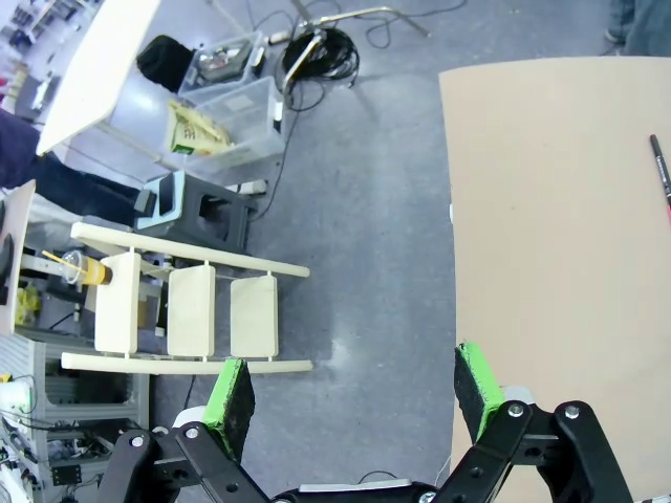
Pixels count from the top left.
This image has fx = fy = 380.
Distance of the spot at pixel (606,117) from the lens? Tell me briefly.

I'd estimate 0.39 metres.

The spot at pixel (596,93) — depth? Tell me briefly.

Around 0.40 metres.

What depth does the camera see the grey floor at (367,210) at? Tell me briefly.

Looks like 1.49 metres.

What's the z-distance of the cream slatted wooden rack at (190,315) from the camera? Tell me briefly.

The camera is 1.23 metres from the cream slatted wooden rack at (190,315).

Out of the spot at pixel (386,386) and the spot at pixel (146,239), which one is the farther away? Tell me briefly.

My answer is the spot at pixel (386,386).

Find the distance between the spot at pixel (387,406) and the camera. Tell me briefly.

1.28 metres or so.

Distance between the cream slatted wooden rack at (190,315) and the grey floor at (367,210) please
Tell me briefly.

Straight line: 0.78 metres.

